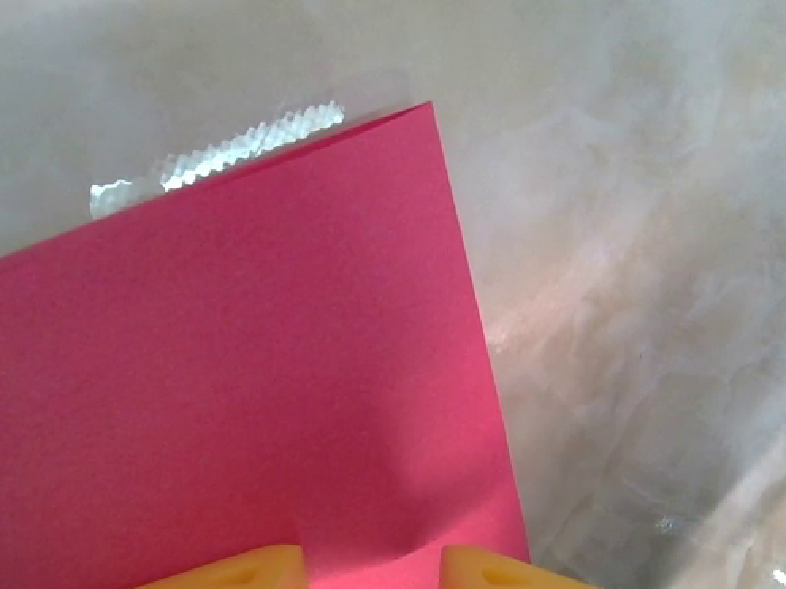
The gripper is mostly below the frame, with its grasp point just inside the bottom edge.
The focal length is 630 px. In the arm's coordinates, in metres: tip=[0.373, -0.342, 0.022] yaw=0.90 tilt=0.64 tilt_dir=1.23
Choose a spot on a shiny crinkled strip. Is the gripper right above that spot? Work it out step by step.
Shiny crinkled strip: pixel (248, 140)
Where the gripper would land: (353, 559)
Gap right in the picture: about -0.015 m
Gap up in the picture: about 0.062 m
Picture right, in the arm's axes = (cos(yaw), sin(yaw)) = (cos(0.90), sin(0.90)) = (0.622, 0.783)
Picture up, in the arm's axes = (-sin(yaw), cos(yaw)) = (-0.783, 0.622)
Move = gap right * picture right + gap up * picture up = -0.015 * (0.622, 0.783) + 0.062 * (-0.783, 0.622) = (-0.058, 0.027) m
Goal = tip + move = (0.373, -0.342) + (-0.058, 0.027) = (0.315, -0.315) m
Distance to move = sqrt((-0.058)^2 + 0.027^2) = 0.064 m
Lined up (within 0.02 m)? 0.064 >= 0.02, so no
